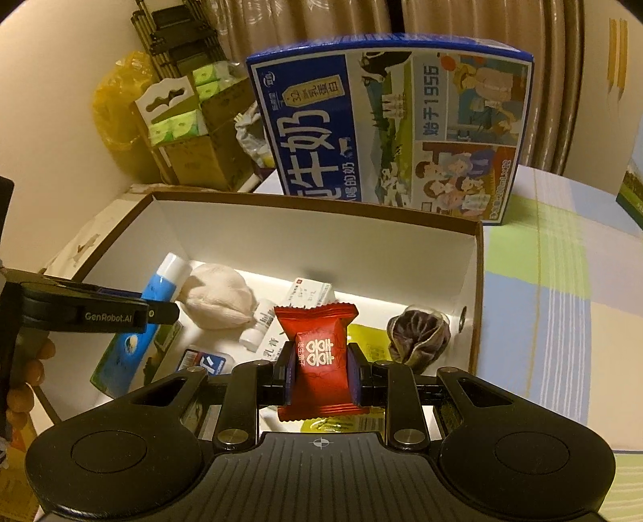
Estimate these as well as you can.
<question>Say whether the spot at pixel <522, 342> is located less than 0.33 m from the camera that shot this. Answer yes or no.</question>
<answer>yes</answer>
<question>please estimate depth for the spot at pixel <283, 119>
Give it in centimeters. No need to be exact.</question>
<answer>27 cm</answer>
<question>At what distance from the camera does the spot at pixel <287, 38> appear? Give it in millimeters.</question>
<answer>1171 mm</answer>
